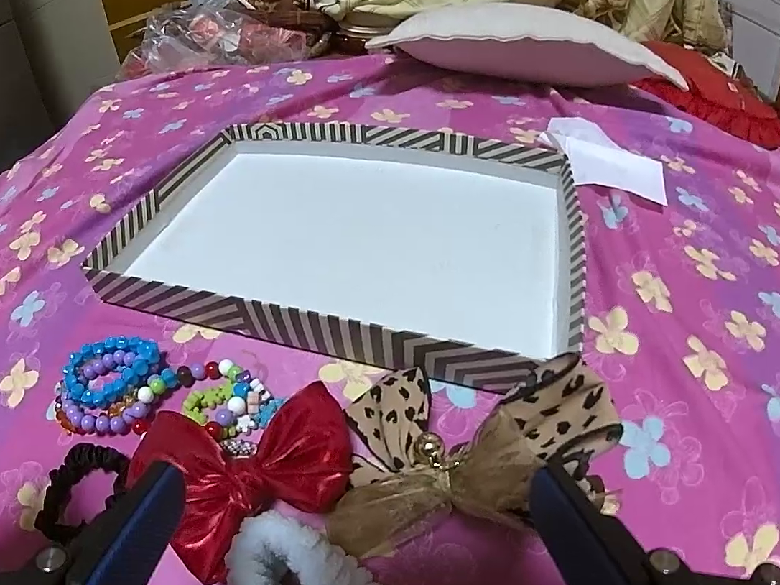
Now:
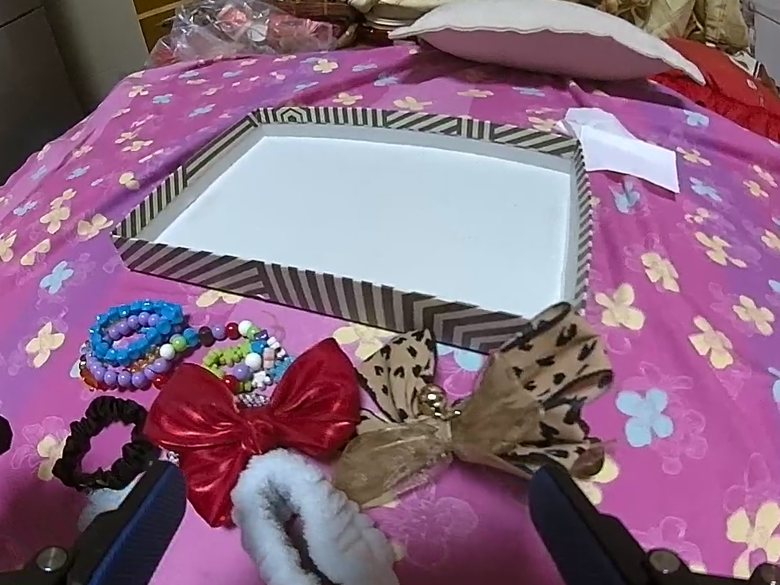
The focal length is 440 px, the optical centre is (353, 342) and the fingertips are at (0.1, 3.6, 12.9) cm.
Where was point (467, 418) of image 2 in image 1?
[468, 470]
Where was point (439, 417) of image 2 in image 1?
[437, 468]
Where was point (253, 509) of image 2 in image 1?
[249, 575]
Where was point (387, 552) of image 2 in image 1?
out of view
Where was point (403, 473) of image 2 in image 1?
[400, 523]
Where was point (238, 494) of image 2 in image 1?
[231, 559]
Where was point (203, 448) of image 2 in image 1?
[190, 502]
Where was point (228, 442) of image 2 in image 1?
[216, 496]
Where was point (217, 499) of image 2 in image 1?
[209, 556]
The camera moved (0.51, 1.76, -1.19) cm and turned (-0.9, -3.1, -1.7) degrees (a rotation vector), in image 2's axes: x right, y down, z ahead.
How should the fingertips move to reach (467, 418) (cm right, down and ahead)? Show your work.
Match in image 1: (468, 470)
Lens distortion: too large to triangulate
Depth ≈ 16.6 cm
Right of the camera ≈ 4.5 cm
Down from the camera ≈ 3.0 cm
From the fingertips = (right, down, depth) − fingertips = (4.5, 3.0, 16.6) − (0.1, 3.6, 12.9) = (4.4, -0.6, 3.7) cm
Is that point where the fingertips would close? no
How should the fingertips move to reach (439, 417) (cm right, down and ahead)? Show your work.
Match in image 1: (437, 468)
Lens distortion: small
Corrected for the turn = (437, 468) rotated by (0.9, 3.1, 1.7) degrees = (458, 465)
Disparity in y = 465 − 417 = 48 px
Pixels from centre = 465 − 342 = 123 px
Depth = (focal length × move down − pixels from centre × move ahead) / disparity = (440 × 1.76 − 123 × (-1.19)) / 48 = (774.4 − (-146.37)) / 48 = 920.77 / 48 = 19.2 cm
Right of the camera = (x − centre x) × depth / focal length = (439 − 353) × 19.2 / 440 = 3.8 cm
Down from the camera = (y − centre y) × depth / focal length = (417 − 342) × 19.2 / 440 = 3.3 cm
From the fingertips = (right, down, depth) − fingertips = (3.8, 3.3, 19.2) − (0.1, 3.6, 12.9) = (3.7, -0.3, 6.3) cm
Is that point where the fingertips would close? no
